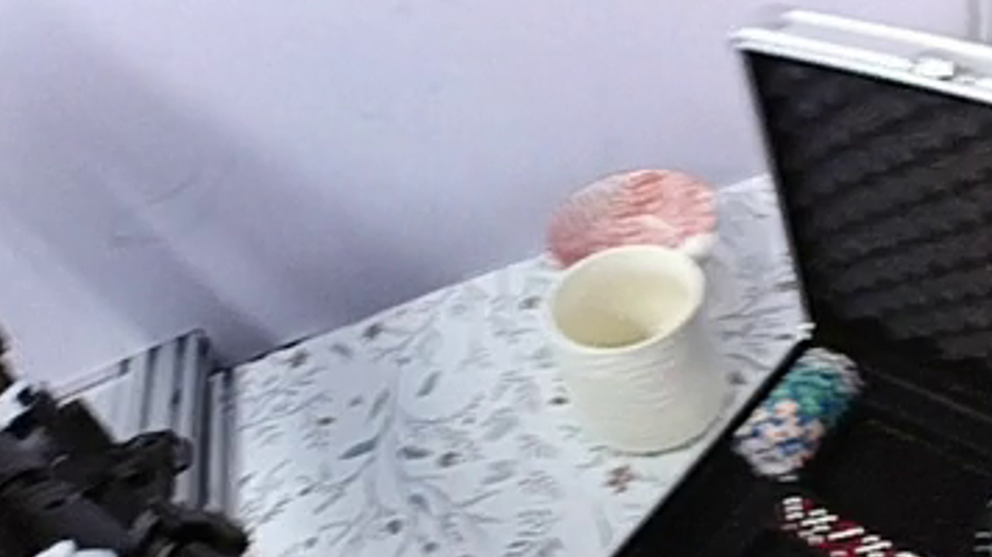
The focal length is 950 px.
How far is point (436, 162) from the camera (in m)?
0.731
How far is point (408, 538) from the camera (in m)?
0.555
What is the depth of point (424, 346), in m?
0.679
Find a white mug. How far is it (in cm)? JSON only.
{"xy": [639, 360], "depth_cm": 50.7}
